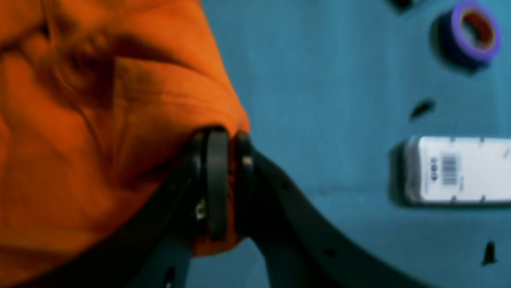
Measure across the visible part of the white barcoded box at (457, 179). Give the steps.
True span ≈ 4.7 cm
Opposite edges: (457, 137), (457, 204)
Apparent span = 204 − 137 = 67 px
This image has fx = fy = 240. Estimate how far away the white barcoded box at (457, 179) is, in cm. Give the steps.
Depth = focal length × true span / apparent span = 240 × 4.7 / 67 = 16.8 cm
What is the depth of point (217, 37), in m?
0.19
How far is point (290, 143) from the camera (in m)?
0.19
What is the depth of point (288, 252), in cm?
6.8
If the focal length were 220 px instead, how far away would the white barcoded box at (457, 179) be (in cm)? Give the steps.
Depth = focal length × true span / apparent span = 220 × 4.7 / 67 = 15.4 cm
